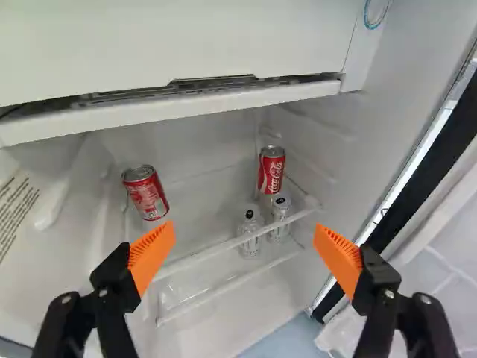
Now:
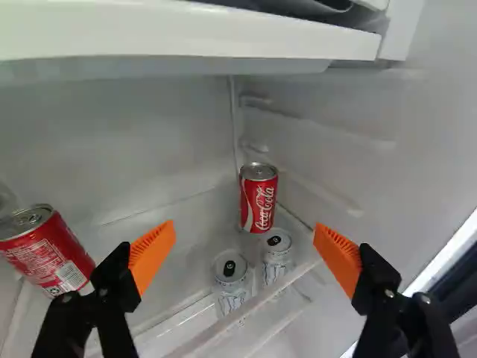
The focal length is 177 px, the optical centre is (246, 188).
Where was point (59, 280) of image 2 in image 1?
[155, 208]
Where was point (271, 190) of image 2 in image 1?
[280, 164]
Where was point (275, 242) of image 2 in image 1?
[281, 201]
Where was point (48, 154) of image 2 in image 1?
[136, 134]
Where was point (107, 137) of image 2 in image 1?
[171, 124]
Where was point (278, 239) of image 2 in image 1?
[283, 200]
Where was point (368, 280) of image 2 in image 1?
on the gripper
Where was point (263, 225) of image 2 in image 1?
[273, 188]
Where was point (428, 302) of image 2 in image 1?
on the gripper
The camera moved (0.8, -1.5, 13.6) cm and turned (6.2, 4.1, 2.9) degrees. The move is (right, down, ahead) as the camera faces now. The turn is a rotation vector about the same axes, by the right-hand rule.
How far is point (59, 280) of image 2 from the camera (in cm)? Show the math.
In image 1: (155, 208)
Lens distortion: too large to triangulate
Depth by eye ≈ 18.6 cm
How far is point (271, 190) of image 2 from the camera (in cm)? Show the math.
In image 1: (280, 164)
Lens distortion: small
With the camera's turn undone = (280, 164) rotated by (-6.2, -4.1, -2.9) degrees = (266, 182)
Parallax in y = 182 - 190 = -8 px, too small to triangulate
Depth by eye ≈ 24.9 cm
